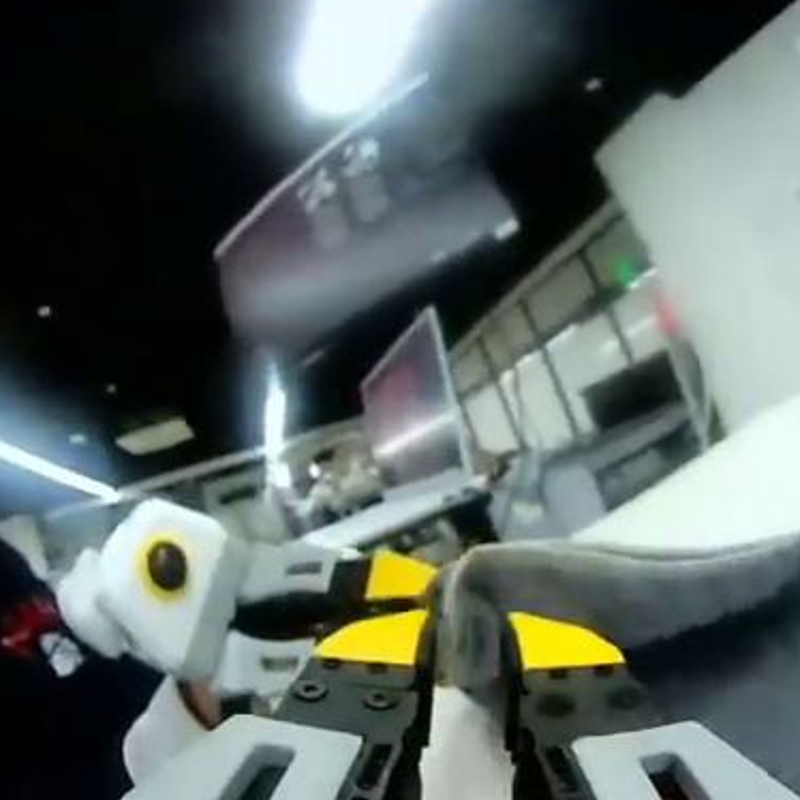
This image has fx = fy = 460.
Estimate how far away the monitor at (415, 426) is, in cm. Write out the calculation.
Physical size ≈ 22.6 cm
Opposite edges: (394, 342), (428, 477)
Size in pixels = √((428 - 394)² + (477 - 342)²) = 139 px
Depth = focal length · physical size / size in pixels = 460 · 22.6 / 139 = 74.8 cm
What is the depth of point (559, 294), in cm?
436.6
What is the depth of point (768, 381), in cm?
223.9
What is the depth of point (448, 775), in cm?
18.1
